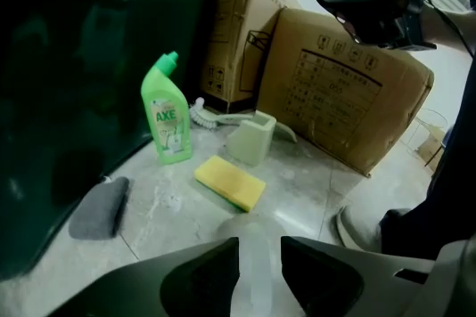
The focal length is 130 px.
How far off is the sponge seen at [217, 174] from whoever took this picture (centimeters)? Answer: 28 cm
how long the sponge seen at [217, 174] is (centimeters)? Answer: 14 cm
